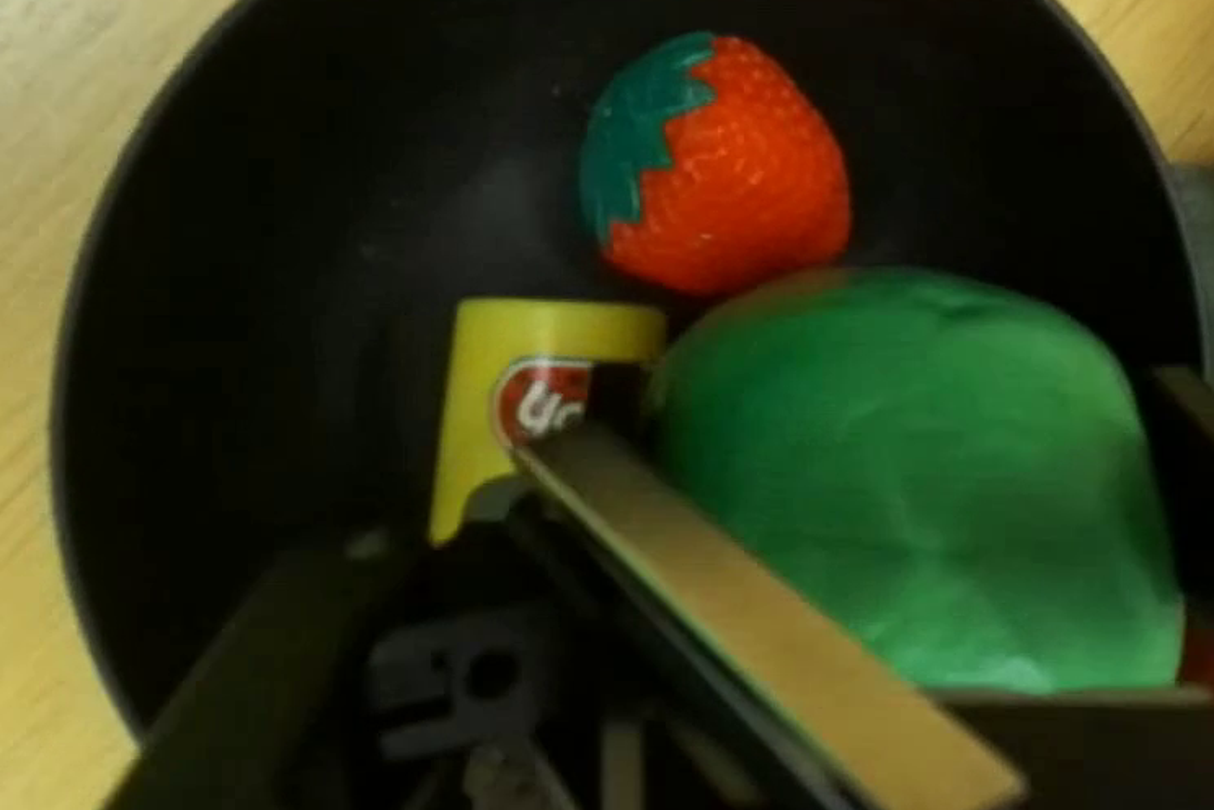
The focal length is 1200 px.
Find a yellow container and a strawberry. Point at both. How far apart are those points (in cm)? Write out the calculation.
Yellow container: pixel (531, 345), depth: about 19.6 cm
Strawberry: pixel (712, 170), depth: about 19.4 cm
Gap across the image: about 4.1 cm
Depth gap = 19.6 - 19.4 = 0.2 cm
Straight-line distance = sqrt(gap across the image^2 + depth gap^2) = sqrt(4.1^2 + 0.2^2) = 4.1 cm
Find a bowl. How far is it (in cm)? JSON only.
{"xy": [343, 190], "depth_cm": 20.4}
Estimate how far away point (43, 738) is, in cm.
22.6
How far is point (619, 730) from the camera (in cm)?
10.3
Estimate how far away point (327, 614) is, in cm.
9.8
